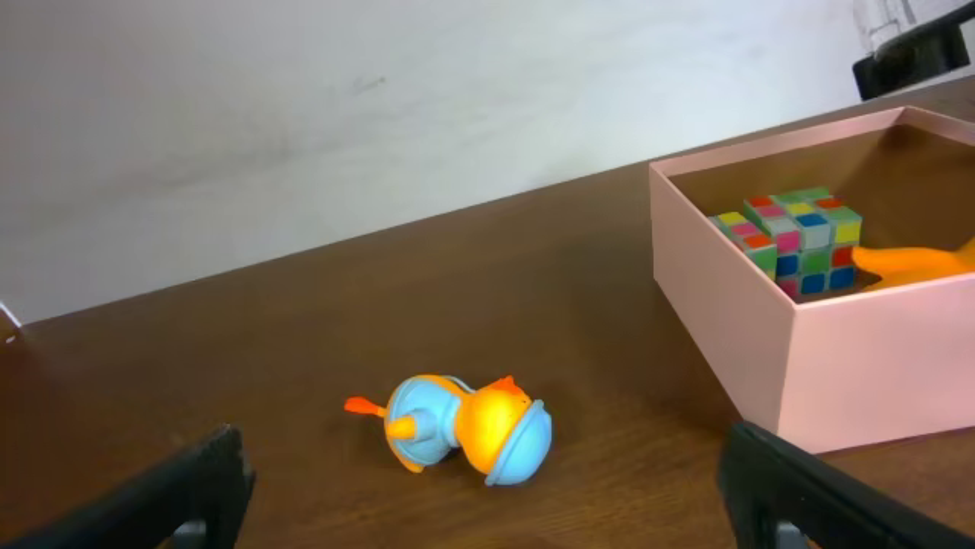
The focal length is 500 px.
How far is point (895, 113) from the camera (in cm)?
35.3
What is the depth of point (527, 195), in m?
0.621
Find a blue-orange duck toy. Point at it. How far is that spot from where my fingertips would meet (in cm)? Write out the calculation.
Where the fingertips would meet: pixel (484, 451), depth ~ 9.5 cm
Blue-orange duck toy: pixel (442, 417), depth ~ 27.9 cm
Ahead = object depth - fingertip depth = 27.9 - 9.5 = 18.4 cm
Right of the fingertips ~ -2.6 cm
Down from the fingertips ~ 4.6 cm
Total distance = sqrt(ahead**2 + right**2 + down**2) = sqrt(18.4**2 + (-2.6)**2 + 4.6**2) = 19.1 cm
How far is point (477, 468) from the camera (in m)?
0.271
